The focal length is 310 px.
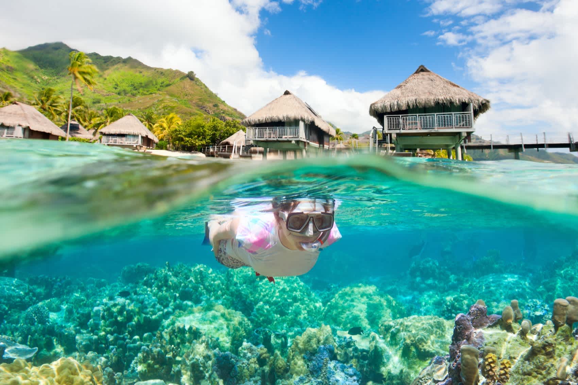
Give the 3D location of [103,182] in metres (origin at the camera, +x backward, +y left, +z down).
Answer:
(-5.46, 3.32, -0.18)

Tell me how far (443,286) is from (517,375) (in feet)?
56.1

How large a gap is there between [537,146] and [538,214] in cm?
1569

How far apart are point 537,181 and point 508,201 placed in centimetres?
278

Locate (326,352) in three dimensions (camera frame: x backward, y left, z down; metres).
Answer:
(-11.52, -1.42, 6.03)

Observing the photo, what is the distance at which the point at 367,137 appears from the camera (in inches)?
893

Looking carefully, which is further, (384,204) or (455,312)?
(455,312)

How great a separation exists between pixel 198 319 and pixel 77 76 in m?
39.7

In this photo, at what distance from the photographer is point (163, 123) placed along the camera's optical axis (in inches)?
2233

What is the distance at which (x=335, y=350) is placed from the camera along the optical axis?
12.0 meters

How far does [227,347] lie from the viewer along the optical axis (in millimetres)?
12547

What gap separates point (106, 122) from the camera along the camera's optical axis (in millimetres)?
55188

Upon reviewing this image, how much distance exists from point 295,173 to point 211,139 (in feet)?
147

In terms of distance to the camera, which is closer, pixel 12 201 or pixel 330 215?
pixel 330 215

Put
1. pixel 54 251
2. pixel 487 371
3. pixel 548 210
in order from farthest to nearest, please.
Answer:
pixel 54 251 > pixel 548 210 > pixel 487 371

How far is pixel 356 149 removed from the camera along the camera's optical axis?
5.99 meters

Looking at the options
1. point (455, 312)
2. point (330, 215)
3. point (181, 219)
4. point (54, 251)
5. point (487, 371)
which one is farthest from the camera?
point (54, 251)

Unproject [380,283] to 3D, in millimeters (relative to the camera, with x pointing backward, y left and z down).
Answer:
(-26938, -8093, 8078)

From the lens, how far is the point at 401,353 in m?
12.4

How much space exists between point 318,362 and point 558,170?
9.19 m

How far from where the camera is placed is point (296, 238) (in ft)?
13.2

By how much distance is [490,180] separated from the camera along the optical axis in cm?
704

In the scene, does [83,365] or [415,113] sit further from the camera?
[415,113]
